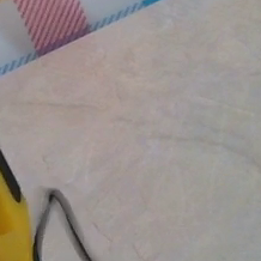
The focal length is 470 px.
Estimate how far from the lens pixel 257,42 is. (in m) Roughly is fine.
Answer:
0.49 m.
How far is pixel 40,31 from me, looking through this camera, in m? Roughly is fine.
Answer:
0.68 m.
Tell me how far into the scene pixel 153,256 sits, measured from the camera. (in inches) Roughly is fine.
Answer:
12 in.
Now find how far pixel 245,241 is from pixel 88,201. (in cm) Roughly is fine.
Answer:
12 cm.
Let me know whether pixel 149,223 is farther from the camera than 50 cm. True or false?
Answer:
False.
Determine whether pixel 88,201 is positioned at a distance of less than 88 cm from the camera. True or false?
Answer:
True.
